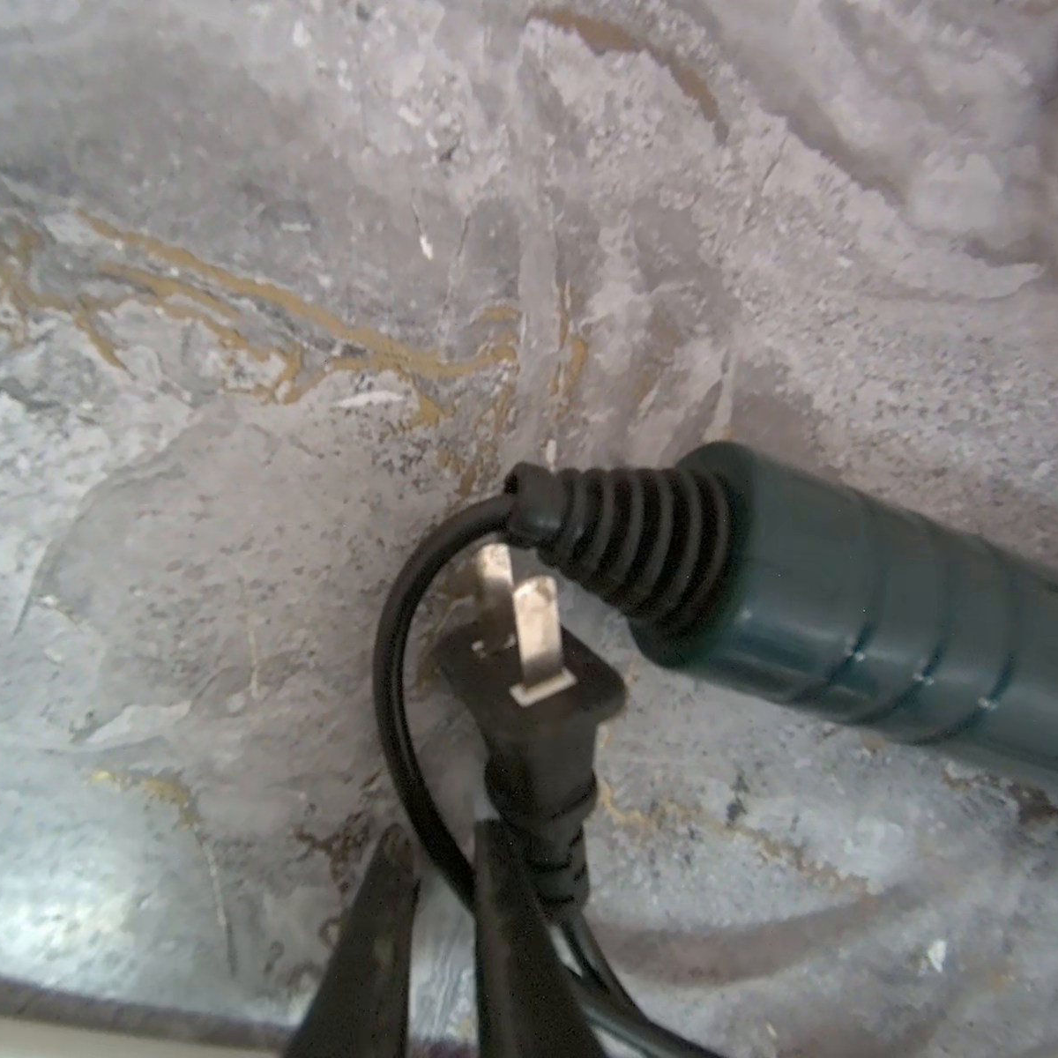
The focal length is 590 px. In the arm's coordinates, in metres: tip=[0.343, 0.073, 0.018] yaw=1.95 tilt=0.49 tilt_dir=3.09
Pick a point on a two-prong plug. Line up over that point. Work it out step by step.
Two-prong plug: at (540, 696)
Going straight down, the gripper lands at: (447, 843)
Error right in the picture ≈ 0.013 m
Error up in the picture ≈ 0.026 m
Picture right, in the arm's axes = (cos(yaw), sin(yaw)) = (cos(1.95), sin(1.95)) = (-0.370, 0.929)
Picture up, in the arm's axes = (-sin(yaw), cos(yaw)) = (-0.929, -0.370)
Move = error right · picture right + error up · picture up = 0.013 · (-0.370, 0.929) + 0.026 · (-0.929, -0.370) = (-0.029, 0.002) m
Target = tip + move = (0.343, 0.073) + (-0.029, 0.002) = (0.314, 0.075) m
Distance to move = √((-0.029)² + 0.002²) = 0.029 m
Lined up to begin with (within 0.02 m)? 0.029 ≥ 0.02, so no
